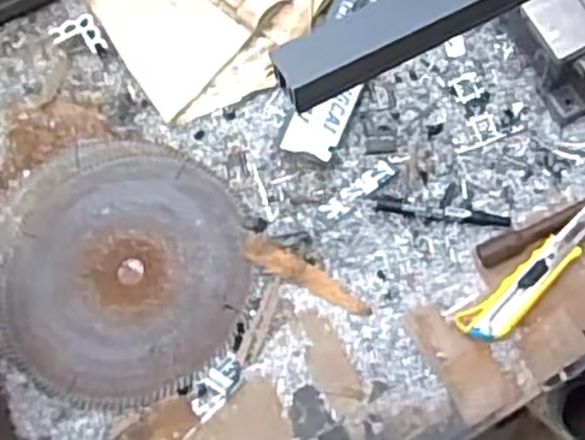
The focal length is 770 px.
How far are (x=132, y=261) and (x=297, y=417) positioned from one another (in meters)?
0.22

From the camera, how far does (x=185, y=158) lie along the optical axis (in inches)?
32.34

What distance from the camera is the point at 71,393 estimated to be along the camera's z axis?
775 millimetres

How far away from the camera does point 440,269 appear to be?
74.1cm

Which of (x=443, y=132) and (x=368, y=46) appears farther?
(x=443, y=132)

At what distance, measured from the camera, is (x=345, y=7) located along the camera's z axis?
0.80m

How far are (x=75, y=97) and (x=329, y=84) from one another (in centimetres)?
53.2

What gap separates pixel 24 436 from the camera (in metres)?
0.77

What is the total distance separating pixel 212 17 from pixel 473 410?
0.48m

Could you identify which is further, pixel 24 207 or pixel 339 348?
pixel 24 207

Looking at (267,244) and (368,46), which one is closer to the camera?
(368,46)

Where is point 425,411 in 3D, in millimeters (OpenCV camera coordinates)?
(120, 169, 703)

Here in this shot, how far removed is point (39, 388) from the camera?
0.78 meters

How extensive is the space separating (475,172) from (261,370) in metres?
0.28

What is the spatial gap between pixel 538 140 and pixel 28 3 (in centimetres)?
55.7

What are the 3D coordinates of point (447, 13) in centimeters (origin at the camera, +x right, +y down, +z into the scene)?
(8.0, -10.7, 39.0)

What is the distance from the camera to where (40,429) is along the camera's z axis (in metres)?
0.77

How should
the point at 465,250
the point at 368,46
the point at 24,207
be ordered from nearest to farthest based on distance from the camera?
the point at 368,46
the point at 465,250
the point at 24,207

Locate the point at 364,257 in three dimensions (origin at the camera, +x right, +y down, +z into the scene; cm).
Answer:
(7.1, 3.6, 76.0)

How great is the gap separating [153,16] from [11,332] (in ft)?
1.12

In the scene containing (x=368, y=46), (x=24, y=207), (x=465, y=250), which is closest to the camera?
(x=368, y=46)

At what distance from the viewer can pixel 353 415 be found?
2.361 feet

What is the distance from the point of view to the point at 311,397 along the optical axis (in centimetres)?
73.4
